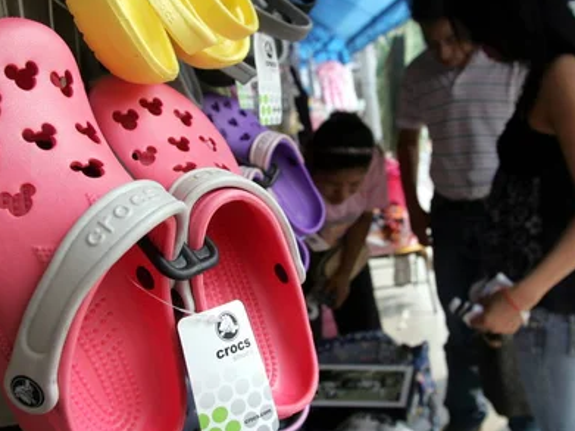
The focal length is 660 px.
If you stretched a string from the dark trousers @ (462, 339) straight to the surface at (171, 246), how long would it be? Tell me briefly.
Answer: Best guess: 173 cm.
Depth to the dark trousers @ (462, 339), please. Tell me briefly.
Answer: Maybe 235 cm.
how far apart the man in striped shirt @ (458, 183) and the surface at (503, 256)
Tell me briefly.
Answer: Looks like 65 cm.
